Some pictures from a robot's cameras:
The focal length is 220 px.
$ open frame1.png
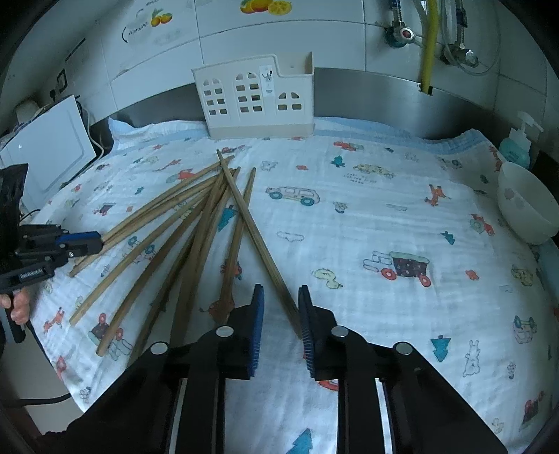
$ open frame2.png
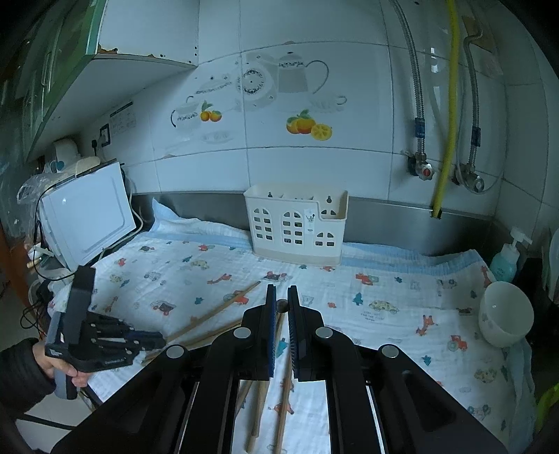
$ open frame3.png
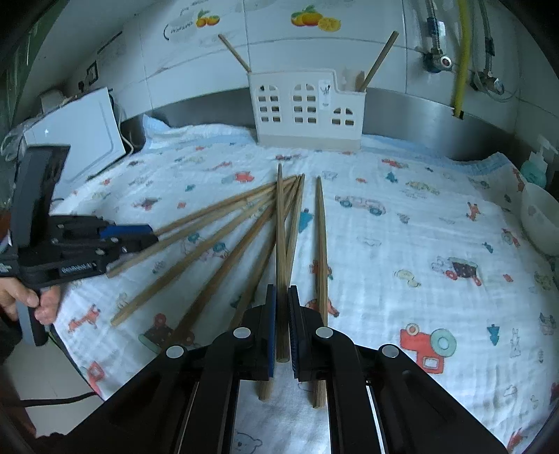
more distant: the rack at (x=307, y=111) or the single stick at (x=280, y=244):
The rack.
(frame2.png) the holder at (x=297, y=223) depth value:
15 inches.
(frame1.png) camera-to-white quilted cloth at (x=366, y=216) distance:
7 inches.
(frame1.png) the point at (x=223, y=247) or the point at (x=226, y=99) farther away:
The point at (x=226, y=99).
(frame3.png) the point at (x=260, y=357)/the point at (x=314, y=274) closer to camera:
The point at (x=260, y=357).
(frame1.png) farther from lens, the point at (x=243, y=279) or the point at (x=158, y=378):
The point at (x=243, y=279).
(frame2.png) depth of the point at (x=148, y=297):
14 inches.
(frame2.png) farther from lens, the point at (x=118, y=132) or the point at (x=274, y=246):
The point at (x=118, y=132).
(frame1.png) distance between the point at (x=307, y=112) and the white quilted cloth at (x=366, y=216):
8 inches.
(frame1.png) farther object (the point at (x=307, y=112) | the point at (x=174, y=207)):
The point at (x=307, y=112).
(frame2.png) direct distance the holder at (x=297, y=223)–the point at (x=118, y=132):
29 inches.
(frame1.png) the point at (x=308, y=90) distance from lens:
10 inches.
